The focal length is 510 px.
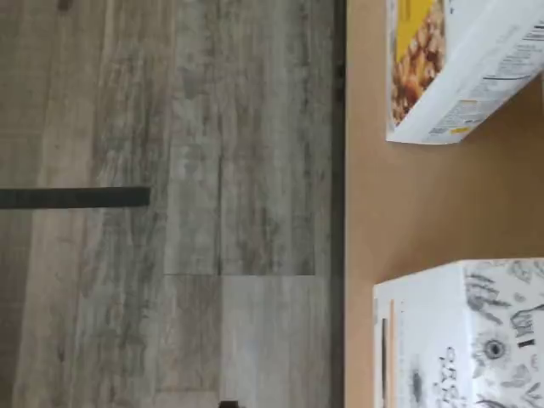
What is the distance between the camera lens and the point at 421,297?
0.264m

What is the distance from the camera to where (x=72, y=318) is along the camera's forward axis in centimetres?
44.6

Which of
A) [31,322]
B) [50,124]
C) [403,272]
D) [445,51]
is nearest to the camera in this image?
[445,51]

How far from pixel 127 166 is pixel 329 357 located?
0.823 feet

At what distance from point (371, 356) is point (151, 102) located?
0.303 m

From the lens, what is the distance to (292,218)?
47.0cm

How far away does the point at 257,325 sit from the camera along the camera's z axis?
45.0 centimetres

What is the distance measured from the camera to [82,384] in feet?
1.426

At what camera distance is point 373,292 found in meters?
0.386

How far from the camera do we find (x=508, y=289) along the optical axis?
206mm

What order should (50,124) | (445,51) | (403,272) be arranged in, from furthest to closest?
(50,124)
(403,272)
(445,51)

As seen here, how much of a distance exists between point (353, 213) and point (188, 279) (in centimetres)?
16.0

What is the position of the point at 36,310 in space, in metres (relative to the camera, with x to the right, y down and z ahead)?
(-0.209, 0.084, 0.446)

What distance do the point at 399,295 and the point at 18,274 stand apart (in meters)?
0.334

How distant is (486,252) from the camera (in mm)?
394

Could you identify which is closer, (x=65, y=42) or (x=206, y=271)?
(x=206, y=271)

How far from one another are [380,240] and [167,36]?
0.289m

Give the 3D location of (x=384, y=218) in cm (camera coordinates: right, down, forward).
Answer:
(8.2, 0.4, 39.8)

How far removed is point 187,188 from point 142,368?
0.531 feet

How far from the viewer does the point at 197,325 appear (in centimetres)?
44.7

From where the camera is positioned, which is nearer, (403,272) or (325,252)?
(403,272)

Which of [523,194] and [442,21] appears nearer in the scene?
[442,21]

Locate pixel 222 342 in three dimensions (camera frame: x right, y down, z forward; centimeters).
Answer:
(-4.9, 11.2, 44.5)
